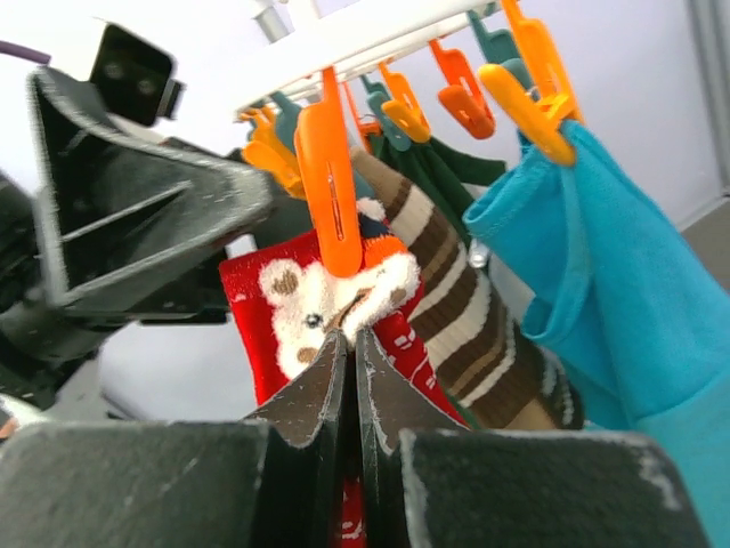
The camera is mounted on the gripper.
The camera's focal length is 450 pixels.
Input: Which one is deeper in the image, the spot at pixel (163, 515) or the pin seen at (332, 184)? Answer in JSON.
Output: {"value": "pin seen at (332, 184)"}
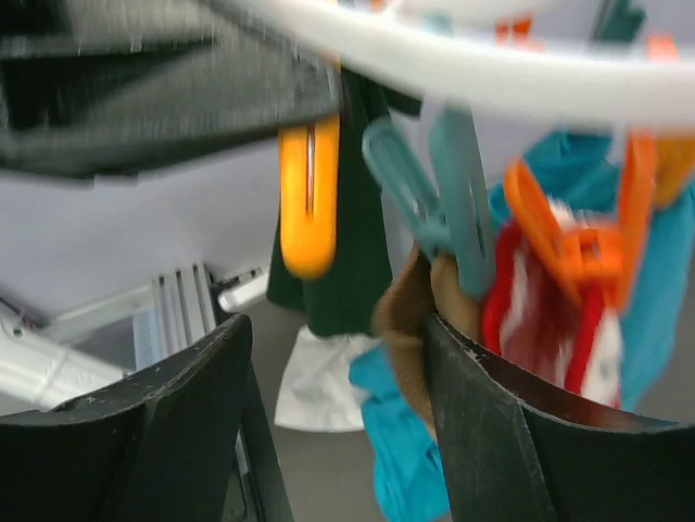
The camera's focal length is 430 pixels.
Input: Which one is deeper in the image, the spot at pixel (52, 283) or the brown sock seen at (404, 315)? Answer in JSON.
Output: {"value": "spot at pixel (52, 283)"}
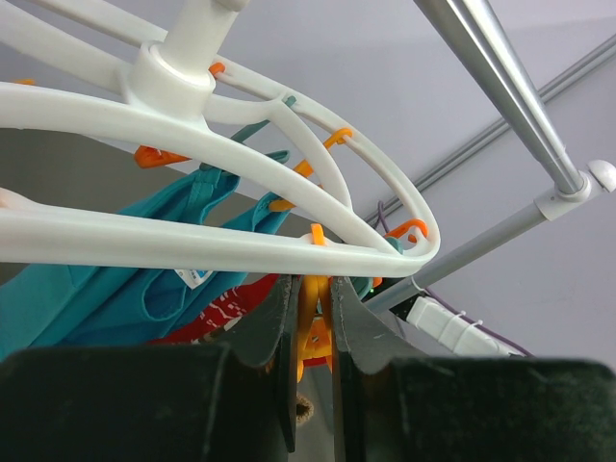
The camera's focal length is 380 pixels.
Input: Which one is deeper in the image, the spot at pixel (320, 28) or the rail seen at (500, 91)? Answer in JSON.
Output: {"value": "spot at pixel (320, 28)"}
